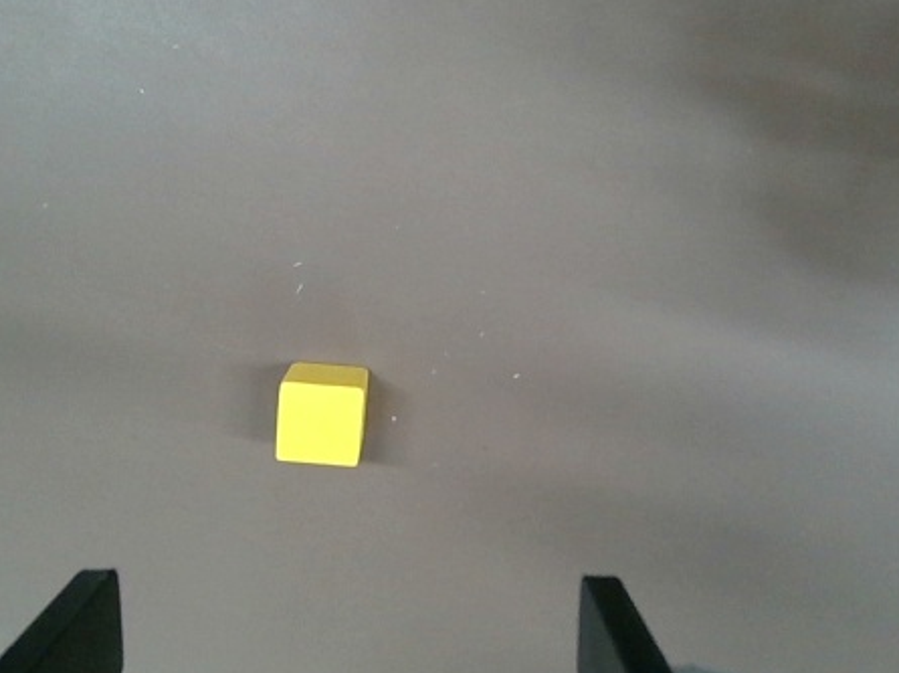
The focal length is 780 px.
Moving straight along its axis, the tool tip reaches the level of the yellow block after 11.6 inches.
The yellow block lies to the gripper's left.
